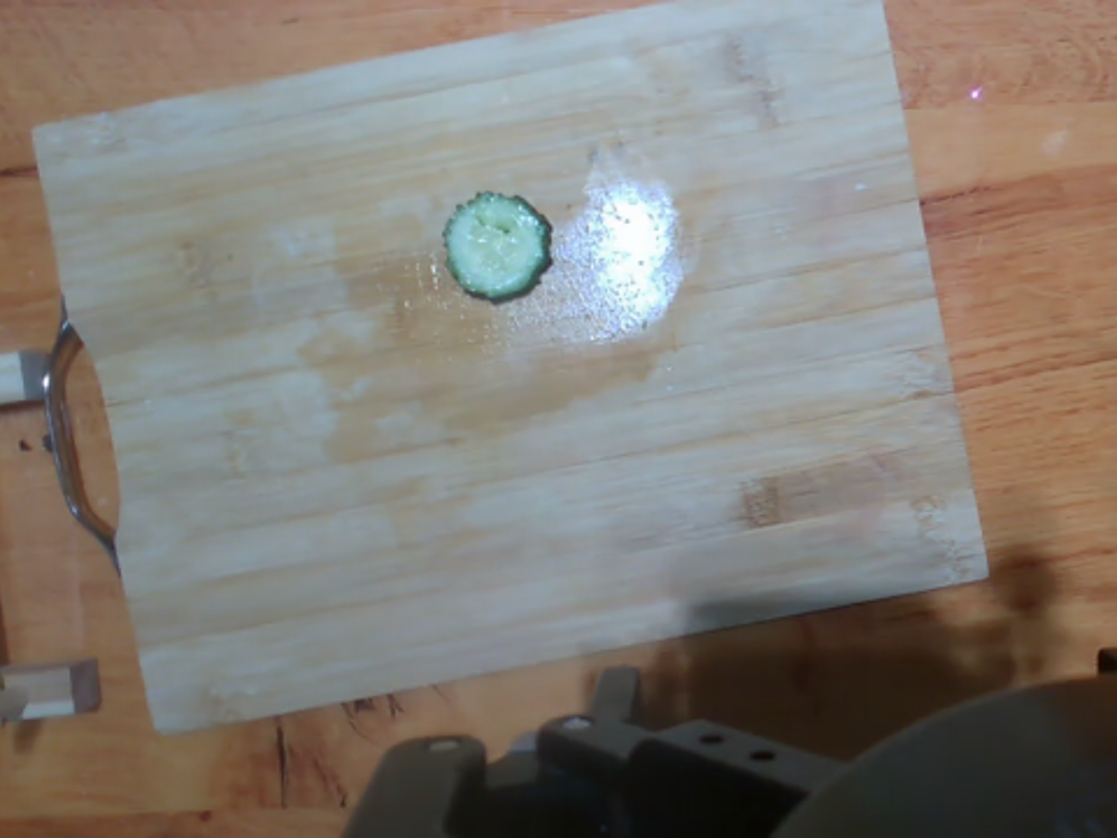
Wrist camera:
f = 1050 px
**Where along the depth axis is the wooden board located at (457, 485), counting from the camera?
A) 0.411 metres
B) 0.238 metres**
A

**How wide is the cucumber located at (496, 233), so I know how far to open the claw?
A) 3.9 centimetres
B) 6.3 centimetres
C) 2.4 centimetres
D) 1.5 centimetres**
A

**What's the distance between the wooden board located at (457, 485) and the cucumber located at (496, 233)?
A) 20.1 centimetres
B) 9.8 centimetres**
B

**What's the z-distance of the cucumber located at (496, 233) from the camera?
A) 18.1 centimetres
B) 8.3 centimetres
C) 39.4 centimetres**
C

